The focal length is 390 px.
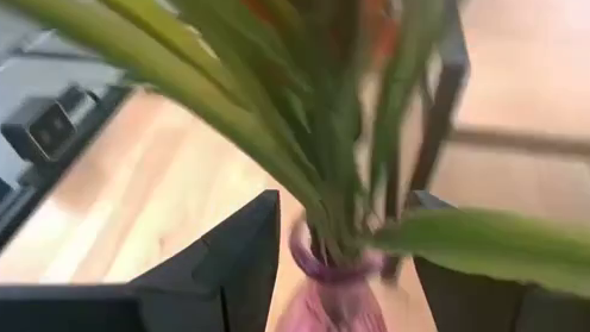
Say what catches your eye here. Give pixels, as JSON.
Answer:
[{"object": "green stems", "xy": [318, 123]}]

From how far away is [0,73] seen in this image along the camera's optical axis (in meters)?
1.867

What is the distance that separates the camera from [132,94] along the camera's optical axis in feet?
1.442

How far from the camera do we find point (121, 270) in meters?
0.290

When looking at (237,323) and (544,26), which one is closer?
(237,323)

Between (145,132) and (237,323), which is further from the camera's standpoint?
(145,132)

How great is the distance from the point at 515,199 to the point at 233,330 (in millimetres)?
321

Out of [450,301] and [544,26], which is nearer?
[450,301]

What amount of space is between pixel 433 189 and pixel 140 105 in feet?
1.043

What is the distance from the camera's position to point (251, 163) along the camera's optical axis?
1.181 ft

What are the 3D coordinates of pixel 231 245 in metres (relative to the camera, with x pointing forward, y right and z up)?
(0.071, -0.012, -0.014)

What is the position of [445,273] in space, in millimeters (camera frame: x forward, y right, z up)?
(81, 32, -22)

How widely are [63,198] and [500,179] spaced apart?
0.385 meters

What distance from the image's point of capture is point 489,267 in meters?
0.066

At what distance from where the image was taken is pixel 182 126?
1.306 ft

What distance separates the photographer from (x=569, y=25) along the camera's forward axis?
231mm

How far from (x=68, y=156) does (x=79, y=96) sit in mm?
68

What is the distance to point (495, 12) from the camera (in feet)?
0.804
